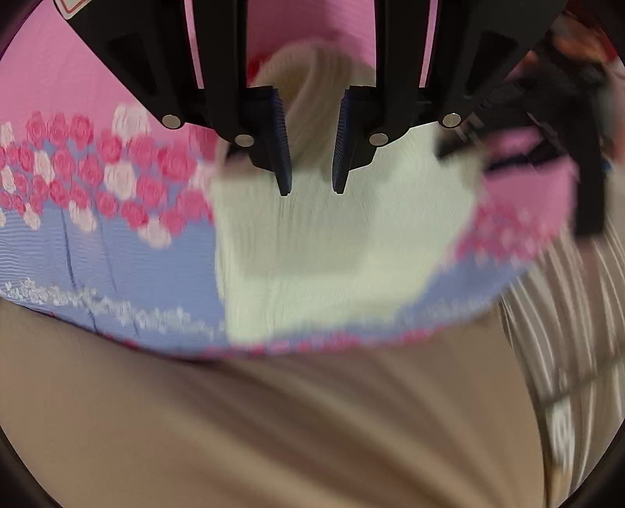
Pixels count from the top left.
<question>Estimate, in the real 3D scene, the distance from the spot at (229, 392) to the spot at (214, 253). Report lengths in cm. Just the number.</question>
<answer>22.4</answer>
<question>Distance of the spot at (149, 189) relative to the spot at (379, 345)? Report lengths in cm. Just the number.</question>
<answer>47.5</answer>
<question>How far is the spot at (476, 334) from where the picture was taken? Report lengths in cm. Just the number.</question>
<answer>48.9</answer>
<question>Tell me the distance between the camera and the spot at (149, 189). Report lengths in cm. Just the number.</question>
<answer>15.5</answer>
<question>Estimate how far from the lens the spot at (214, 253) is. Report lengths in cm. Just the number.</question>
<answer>20.7</answer>
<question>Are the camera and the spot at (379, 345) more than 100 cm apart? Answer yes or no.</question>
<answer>no</answer>
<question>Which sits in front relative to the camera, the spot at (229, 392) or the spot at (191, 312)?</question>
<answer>spot at (191, 312)</answer>
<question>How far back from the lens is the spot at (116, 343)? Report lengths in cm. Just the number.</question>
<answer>25.3</answer>
